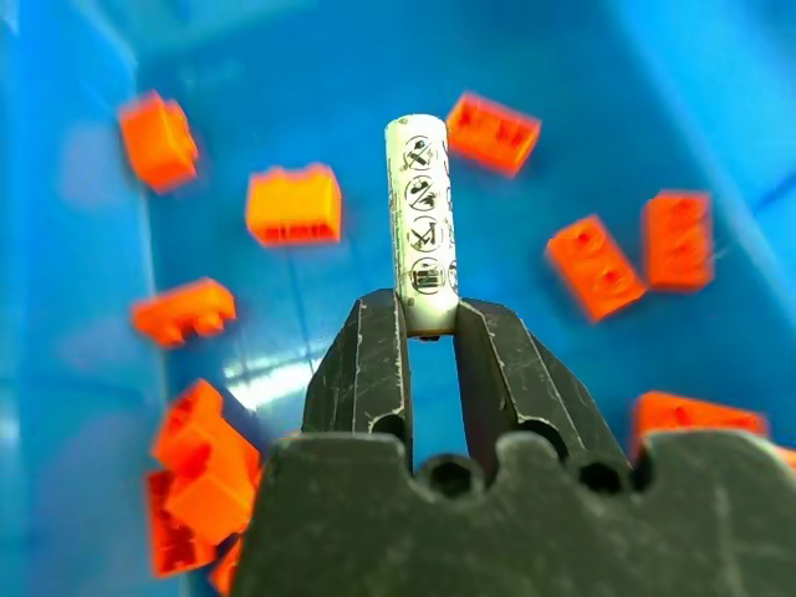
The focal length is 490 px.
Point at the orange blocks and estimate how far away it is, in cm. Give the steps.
Pixel: (295, 203)
Edges: (245, 210), (341, 202)
Span in the image = √((341 - 245)² + (210 - 202)²) = 96 px
Physical span ≈ 3.5 cm
Depth = focal length · physical span / span in the image = 490 · 3.5 / 96 = 17.9 cm
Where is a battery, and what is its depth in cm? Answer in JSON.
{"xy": [422, 224], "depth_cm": 10.7}
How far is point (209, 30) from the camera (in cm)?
23.4
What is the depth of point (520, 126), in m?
0.181
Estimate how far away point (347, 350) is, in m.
0.078
